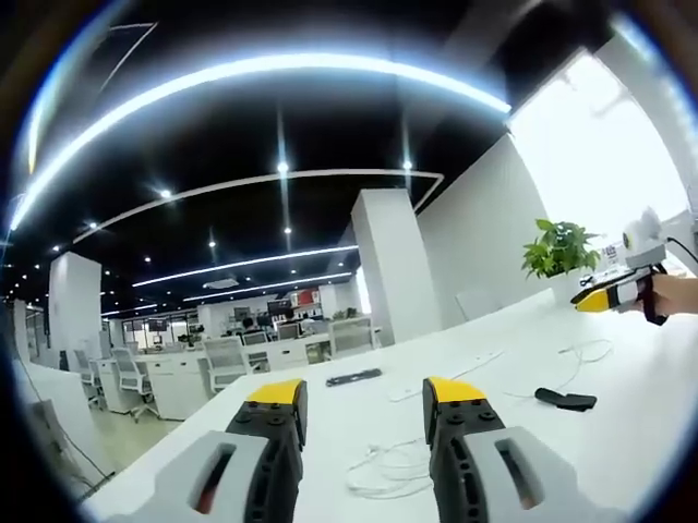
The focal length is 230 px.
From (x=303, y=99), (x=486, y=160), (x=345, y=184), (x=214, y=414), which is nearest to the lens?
(x=214, y=414)

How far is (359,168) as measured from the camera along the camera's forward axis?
2671mm

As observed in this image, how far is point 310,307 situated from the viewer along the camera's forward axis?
4572 millimetres

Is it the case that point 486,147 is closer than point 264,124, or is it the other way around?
point 264,124

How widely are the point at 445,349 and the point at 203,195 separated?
3.29 metres

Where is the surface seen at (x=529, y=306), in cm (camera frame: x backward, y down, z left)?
(-85.4, 14.9, -79.3)

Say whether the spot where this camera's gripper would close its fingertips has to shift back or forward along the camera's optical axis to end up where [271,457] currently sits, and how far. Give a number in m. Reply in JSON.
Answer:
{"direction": "back", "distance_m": 0.074}

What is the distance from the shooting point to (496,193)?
2237 millimetres

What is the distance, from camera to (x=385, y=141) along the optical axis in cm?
228.1

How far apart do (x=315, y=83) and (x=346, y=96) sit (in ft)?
1.06

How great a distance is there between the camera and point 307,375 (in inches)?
26.98

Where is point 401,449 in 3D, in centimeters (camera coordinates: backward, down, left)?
(-20.3, 19.9, -4.8)

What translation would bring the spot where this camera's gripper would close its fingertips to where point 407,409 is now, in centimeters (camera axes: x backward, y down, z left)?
(-19.3, 16.4, -7.9)

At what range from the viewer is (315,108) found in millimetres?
1720

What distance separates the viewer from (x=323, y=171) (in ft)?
8.40

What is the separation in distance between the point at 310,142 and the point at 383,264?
5.357 feet

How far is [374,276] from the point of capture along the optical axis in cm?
283.9

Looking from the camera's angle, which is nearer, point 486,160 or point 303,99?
point 303,99

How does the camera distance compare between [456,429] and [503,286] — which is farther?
[503,286]

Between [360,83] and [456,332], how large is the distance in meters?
2.06

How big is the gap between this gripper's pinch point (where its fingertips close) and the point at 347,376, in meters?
0.52

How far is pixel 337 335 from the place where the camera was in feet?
6.62

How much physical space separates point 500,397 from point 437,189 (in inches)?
136.91

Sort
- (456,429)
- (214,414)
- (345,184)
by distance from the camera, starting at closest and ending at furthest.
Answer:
1. (456,429)
2. (214,414)
3. (345,184)

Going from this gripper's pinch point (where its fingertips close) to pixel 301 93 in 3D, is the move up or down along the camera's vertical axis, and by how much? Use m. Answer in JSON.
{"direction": "up", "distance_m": 1.654}

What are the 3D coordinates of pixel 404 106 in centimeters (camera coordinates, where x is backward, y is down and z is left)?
(-180.5, -167.3, -44.1)

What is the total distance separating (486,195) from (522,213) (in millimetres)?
567
